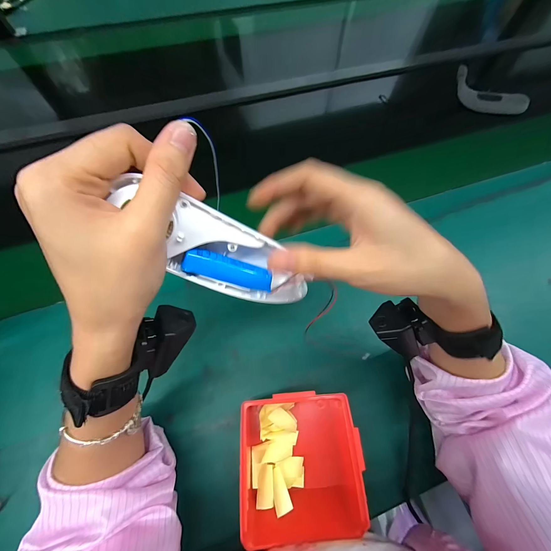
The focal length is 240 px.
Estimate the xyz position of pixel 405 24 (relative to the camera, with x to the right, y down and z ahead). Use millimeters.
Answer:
(633, -1221, 1181)

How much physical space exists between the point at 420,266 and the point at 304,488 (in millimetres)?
294

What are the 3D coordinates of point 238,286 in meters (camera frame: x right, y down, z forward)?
(-0.028, 0.008, 0.185)

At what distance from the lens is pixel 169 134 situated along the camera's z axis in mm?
124

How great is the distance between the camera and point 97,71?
142.1 cm

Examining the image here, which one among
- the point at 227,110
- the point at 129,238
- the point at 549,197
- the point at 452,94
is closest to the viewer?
the point at 129,238

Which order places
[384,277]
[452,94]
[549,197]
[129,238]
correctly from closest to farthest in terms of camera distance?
[129,238] → [384,277] → [549,197] → [452,94]

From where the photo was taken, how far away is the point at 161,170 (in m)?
0.12

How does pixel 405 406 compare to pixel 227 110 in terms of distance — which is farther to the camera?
pixel 227 110

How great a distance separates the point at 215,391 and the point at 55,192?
0.30 meters

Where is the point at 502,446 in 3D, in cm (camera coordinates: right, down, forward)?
(19.5, 14.7, 20.9)

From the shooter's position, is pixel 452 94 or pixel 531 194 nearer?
pixel 531 194

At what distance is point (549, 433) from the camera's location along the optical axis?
21.2 cm

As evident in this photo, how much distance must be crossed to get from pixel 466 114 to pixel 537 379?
0.68 meters

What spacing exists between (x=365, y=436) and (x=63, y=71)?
2.05 metres

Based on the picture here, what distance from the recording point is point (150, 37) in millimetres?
1016

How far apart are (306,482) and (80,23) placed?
1.39 meters

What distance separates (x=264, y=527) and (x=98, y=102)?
7.155ft

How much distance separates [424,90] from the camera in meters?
0.70

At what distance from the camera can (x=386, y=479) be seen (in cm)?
29.9

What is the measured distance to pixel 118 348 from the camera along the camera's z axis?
0.491 ft

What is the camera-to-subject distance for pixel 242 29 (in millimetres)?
1242

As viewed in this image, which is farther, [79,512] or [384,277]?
[79,512]
